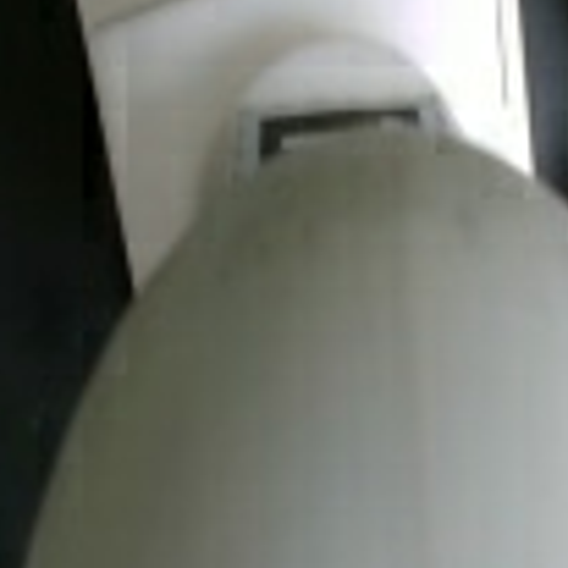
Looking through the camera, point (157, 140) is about 122mm away.
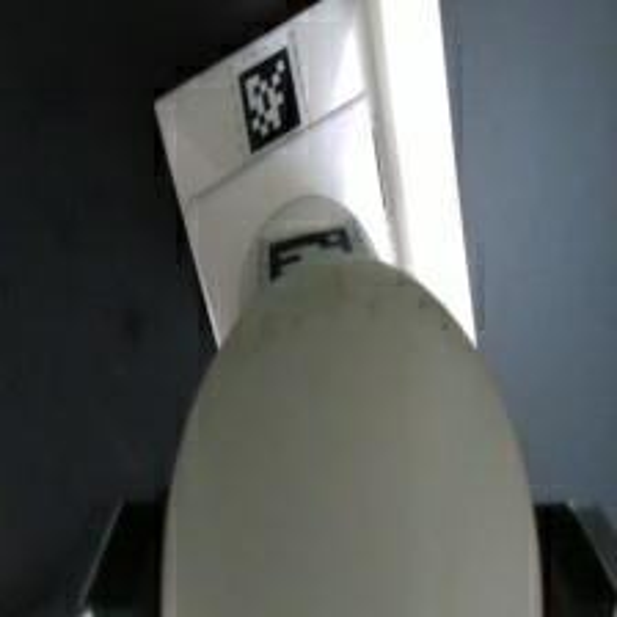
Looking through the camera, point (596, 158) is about 204mm away.
